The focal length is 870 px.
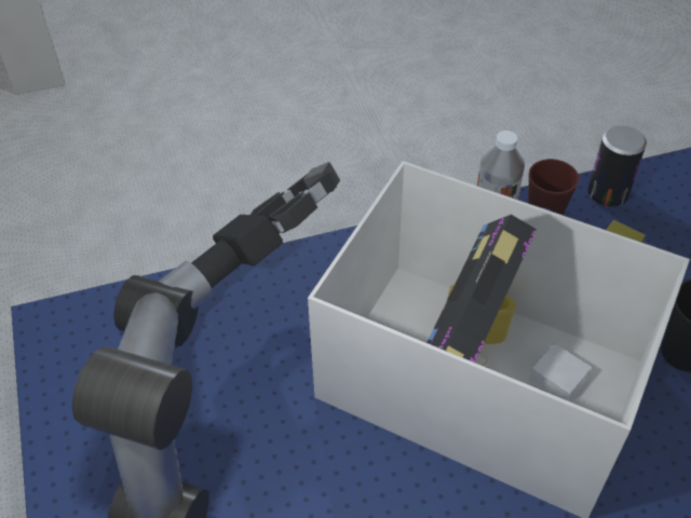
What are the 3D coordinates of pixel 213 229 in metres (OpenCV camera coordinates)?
(-0.361, -0.081, 2.380)

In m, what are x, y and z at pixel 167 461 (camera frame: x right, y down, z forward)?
(-0.174, 0.199, 0.857)

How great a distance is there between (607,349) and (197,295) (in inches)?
22.59

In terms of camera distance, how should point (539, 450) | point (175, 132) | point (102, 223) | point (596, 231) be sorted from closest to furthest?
point (539, 450)
point (596, 231)
point (102, 223)
point (175, 132)

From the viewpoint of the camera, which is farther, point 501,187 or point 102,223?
point 102,223

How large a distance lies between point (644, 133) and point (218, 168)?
127.2cm

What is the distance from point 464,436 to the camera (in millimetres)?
1066

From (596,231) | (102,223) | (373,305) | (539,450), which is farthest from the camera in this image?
(102,223)

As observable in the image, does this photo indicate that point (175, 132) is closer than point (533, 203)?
No

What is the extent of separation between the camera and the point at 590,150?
8.429 feet

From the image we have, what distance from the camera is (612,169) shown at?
134.5 centimetres

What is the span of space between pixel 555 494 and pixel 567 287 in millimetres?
278

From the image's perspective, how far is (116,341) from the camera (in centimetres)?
124.6

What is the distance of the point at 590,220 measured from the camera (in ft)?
4.56

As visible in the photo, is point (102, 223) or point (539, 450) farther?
point (102, 223)

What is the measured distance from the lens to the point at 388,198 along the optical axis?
1.15 metres

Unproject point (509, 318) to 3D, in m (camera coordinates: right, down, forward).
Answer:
(0.222, 0.081, 1.183)

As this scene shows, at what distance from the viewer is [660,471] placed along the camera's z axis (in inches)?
43.62

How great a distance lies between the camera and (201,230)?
237.8cm

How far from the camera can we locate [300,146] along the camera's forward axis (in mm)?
2594

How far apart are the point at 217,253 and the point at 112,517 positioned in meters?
0.38

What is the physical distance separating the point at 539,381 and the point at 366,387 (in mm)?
248

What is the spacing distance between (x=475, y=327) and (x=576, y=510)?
0.28 meters
